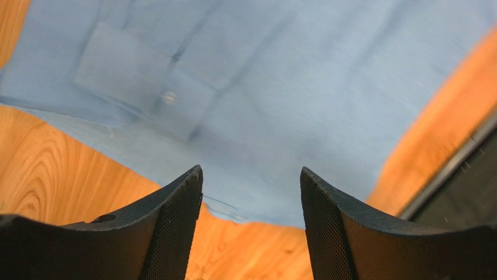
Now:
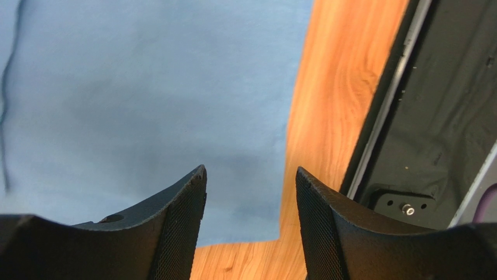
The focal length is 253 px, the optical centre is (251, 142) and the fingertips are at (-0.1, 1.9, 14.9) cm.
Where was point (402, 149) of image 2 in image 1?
[447, 208]
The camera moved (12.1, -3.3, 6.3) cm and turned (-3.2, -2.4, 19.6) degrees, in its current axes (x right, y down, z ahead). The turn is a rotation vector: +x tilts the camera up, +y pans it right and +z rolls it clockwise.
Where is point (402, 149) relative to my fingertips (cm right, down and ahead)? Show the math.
Match in image 1: (447, 208)
Lens distortion: small
Without the rotation = (447, 208) rotated by (3.2, 2.4, -19.6) degrees = (472, 122)
Shift in x = 472 - 402 = 70 px
Pixels from centre = 472 - 251 = 221 px
Depth = (focal length × move right - pixels from centre × move ahead) / shift = (253 × 12.1 - 221 × 6.3) / 70 = (3061.3 - 1392.3) / 70 = 1669 / 70 = 23.8 cm
Right of the camera = (x - centre x) × depth / focal length = (402 - 251) × 23.8 / 253 = 14.2 cm
Down from the camera = (y - centre y) × depth / focal length = (149 - 142) × 23.8 / 253 = 0.7 cm
From the fingertips = (right, down, depth) - fingertips = (14.2, 0.7, 23.8) - (-0.1, 1.9, 14.9) = (14.3, -1.2, 8.9) cm
Between the fingers? no
